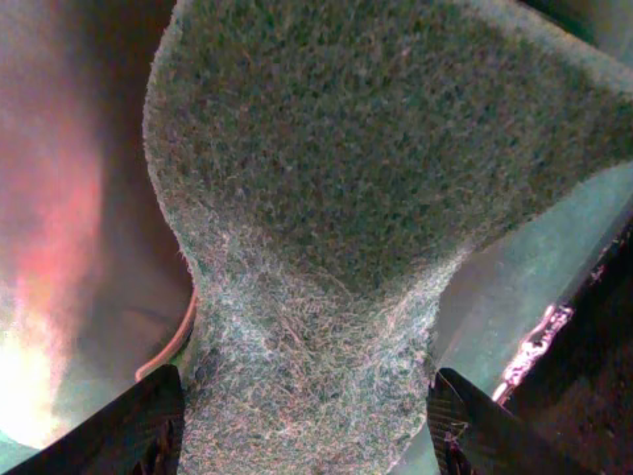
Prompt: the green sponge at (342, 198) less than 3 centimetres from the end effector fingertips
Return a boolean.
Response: False

